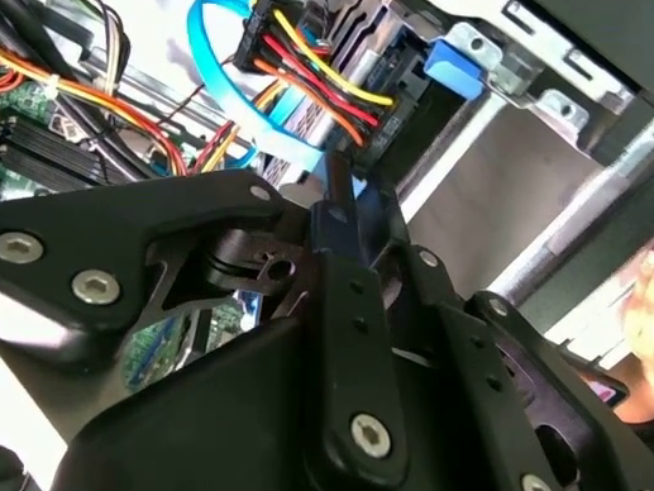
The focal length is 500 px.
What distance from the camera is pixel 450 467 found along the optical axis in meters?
0.076

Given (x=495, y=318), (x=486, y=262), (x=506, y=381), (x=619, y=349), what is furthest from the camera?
(x=619, y=349)

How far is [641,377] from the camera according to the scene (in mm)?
448

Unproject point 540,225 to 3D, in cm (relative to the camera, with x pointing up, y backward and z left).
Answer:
(0.8, -19.9, -8.4)

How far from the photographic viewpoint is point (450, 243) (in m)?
0.256

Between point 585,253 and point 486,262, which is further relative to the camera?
point 486,262

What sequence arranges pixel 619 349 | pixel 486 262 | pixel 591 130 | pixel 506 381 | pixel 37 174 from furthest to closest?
pixel 619 349
pixel 37 174
pixel 486 262
pixel 591 130
pixel 506 381

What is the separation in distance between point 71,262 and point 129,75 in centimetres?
25.5

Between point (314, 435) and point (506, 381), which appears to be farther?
point (506, 381)

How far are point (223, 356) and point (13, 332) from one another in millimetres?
29

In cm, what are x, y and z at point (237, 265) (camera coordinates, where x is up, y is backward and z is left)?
(-0.4, -11.1, 2.0)

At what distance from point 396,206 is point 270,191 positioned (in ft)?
0.142

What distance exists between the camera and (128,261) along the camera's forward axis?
0.076 m

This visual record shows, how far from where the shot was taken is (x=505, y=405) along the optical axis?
82 millimetres

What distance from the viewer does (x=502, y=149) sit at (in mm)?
245

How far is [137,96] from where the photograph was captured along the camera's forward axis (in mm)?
296

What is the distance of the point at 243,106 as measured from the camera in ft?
0.459

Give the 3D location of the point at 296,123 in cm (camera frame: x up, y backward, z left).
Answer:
(5.2, -21.0, 1.3)

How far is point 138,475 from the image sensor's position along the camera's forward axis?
0.185 feet

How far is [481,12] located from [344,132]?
5.3cm

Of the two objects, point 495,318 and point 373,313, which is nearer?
point 373,313

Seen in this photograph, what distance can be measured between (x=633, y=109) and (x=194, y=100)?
0.238 meters

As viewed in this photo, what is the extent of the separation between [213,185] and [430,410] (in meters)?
0.061
